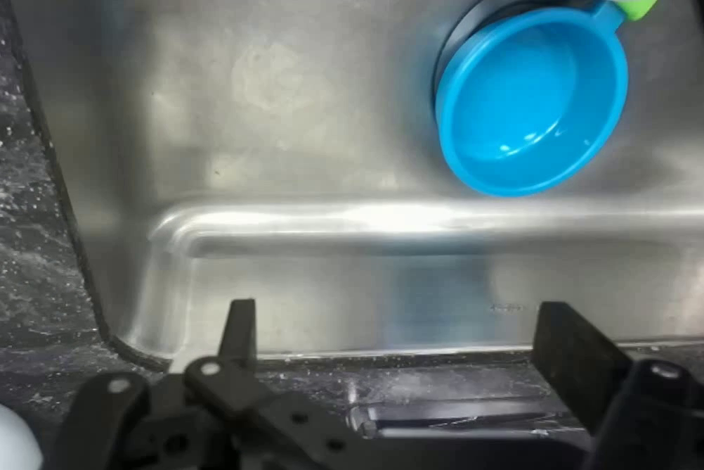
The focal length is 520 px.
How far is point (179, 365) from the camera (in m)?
0.28
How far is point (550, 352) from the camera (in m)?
0.15
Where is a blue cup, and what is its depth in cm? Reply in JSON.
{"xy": [532, 85], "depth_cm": 35.3}
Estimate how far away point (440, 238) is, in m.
0.41
